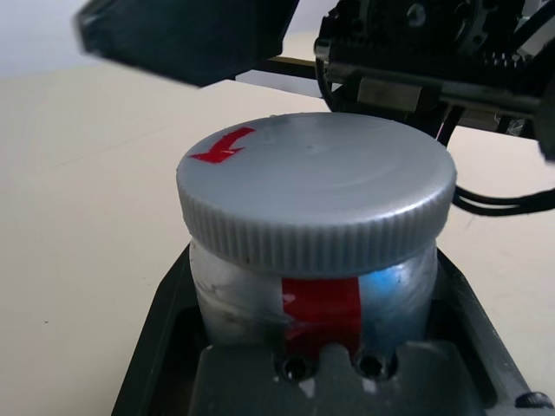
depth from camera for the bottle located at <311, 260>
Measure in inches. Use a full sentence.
From the lens, the bottle located at <311, 260> is about 2.5 inches away.
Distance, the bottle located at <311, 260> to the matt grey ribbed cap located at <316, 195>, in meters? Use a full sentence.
The Euclidean distance from the bottle located at <311, 260> to the matt grey ribbed cap located at <316, 195> measures 0.012 meters.
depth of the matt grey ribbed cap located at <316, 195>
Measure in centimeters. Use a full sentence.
In this image, the depth of the matt grey ribbed cap located at <316, 195> is roughly 6.6 centimeters.
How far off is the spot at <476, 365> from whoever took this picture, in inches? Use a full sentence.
The camera sees the spot at <476, 365> at a depth of 2.7 inches.
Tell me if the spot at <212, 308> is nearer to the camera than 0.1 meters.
yes
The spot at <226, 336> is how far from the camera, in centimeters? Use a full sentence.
The spot at <226, 336> is at a depth of 7.8 centimeters.
